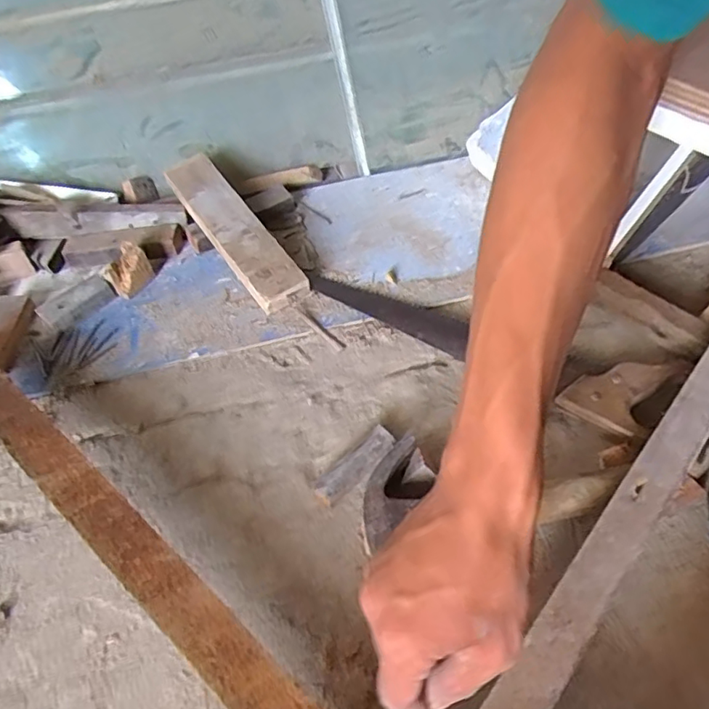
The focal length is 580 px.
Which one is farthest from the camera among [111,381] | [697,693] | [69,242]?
[69,242]

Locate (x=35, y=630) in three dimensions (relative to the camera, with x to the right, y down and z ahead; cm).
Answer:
(-22.5, 19.6, 40.8)

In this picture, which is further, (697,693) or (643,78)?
(697,693)

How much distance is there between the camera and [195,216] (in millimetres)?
607

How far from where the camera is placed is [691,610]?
386mm

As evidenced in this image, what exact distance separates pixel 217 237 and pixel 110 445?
0.228 m

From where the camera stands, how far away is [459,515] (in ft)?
0.918

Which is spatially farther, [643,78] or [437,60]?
[437,60]

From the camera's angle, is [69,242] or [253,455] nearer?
[253,455]

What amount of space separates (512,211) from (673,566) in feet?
0.936

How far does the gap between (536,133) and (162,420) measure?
385 millimetres

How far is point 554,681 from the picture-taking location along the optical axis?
31.9cm

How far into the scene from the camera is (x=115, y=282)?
1.935ft

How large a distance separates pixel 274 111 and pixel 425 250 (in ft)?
0.810

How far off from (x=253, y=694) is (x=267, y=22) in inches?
26.08

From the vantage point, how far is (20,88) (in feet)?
2.117

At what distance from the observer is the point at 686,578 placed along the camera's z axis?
398mm

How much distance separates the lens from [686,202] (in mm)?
618

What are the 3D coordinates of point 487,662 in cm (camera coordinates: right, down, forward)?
(6.3, 14.6, 27.5)

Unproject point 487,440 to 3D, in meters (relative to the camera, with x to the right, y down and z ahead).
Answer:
(0.065, 0.042, 0.282)

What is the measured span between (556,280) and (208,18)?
1.842ft

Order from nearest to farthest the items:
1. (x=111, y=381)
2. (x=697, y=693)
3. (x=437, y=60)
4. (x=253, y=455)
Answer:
(x=697, y=693) < (x=253, y=455) < (x=111, y=381) < (x=437, y=60)

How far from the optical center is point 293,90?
672 mm
